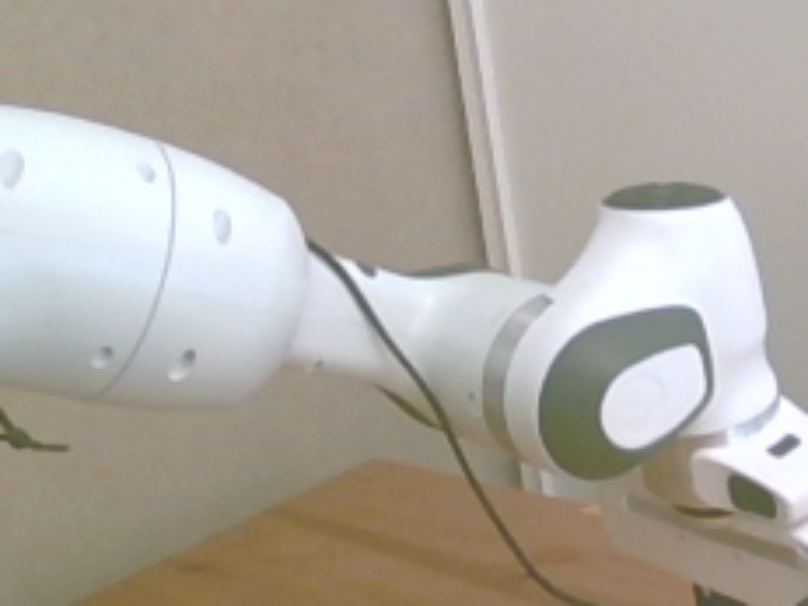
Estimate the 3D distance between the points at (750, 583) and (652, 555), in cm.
8.4
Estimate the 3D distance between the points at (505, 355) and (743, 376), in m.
0.139
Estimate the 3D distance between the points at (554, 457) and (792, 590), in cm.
18.0
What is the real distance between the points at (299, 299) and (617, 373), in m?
0.173
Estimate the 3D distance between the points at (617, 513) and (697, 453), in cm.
13.5
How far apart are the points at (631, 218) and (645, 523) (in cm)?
22.8
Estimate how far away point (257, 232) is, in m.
0.543
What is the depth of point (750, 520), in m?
0.759
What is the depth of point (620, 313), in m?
0.689
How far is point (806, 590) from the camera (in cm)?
76.4
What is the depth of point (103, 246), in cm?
50.0
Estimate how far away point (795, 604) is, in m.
0.775
